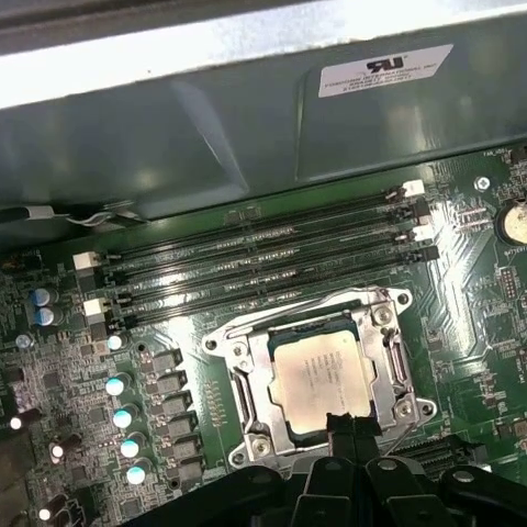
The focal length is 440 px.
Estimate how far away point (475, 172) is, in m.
0.22
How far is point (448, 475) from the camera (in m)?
0.11
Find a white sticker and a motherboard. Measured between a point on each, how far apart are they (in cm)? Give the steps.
White sticker: at (384, 70), depth ~ 10.3 cm
Motherboard: at (157, 357), depth ~ 20.0 cm
Difference in the image plane ~ 12.7 cm
Depth difference = 20.0 - 10.3 = 9.7 cm
Distance = sqrt(difference in the image plane**2 + depth difference**2) = sqrt(12.7**2 + 9.7**2) = 16.0 cm
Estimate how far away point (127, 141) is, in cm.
11.5
